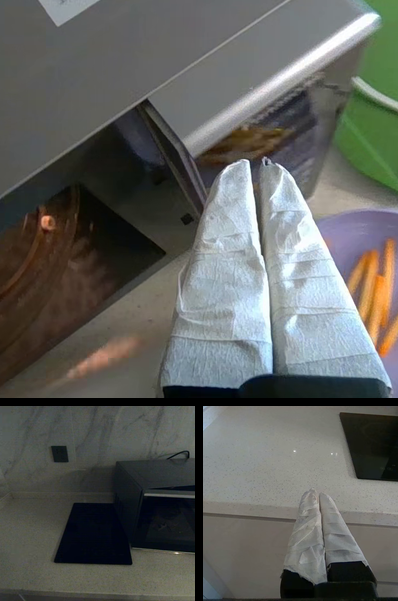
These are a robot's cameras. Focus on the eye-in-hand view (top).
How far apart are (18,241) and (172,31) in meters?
0.30

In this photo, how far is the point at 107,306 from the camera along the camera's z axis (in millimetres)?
388

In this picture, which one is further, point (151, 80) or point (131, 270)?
point (131, 270)

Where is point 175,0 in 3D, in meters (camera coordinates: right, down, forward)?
(-0.008, -0.072, 0.152)

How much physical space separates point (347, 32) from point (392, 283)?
0.976 feet

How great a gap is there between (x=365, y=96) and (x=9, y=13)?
36.3 centimetres

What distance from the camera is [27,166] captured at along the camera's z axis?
0.469 feet

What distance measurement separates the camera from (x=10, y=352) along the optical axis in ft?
1.20

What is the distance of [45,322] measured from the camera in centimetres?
37.0

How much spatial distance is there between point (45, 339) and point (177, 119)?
0.29 metres

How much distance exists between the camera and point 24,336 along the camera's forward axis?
0.37 m

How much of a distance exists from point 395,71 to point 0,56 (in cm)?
40.1

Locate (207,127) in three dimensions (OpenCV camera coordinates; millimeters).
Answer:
(3, -26, 155)

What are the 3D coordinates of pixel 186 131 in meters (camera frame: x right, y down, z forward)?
(-0.005, -0.025, 0.154)

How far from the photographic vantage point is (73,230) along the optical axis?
0.38 meters

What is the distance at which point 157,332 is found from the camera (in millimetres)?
396

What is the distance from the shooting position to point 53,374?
0.40 m

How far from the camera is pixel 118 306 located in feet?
1.33

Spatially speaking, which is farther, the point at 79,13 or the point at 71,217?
the point at 71,217

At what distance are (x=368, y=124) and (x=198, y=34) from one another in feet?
1.05
